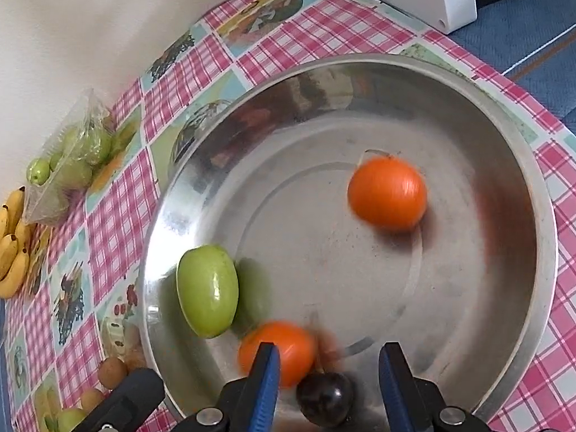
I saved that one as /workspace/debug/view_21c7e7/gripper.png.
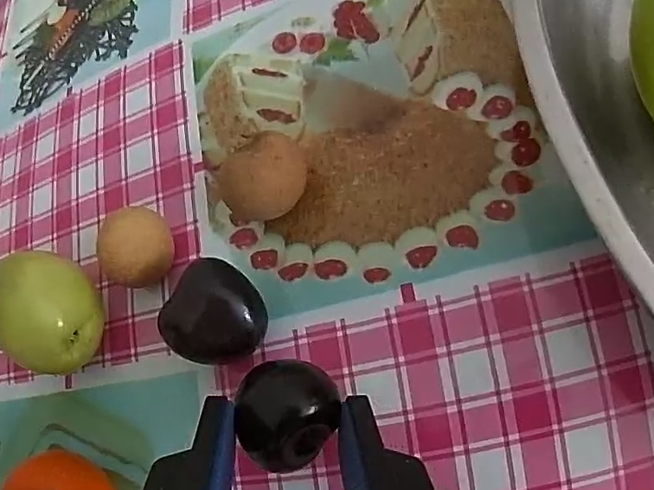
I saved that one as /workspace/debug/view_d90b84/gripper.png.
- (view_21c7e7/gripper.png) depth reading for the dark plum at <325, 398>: 0.148m.
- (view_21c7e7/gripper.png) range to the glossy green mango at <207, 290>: 0.178m.
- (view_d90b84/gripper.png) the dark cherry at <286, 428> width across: 0.025m.
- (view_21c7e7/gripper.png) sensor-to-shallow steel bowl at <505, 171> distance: 0.131m.
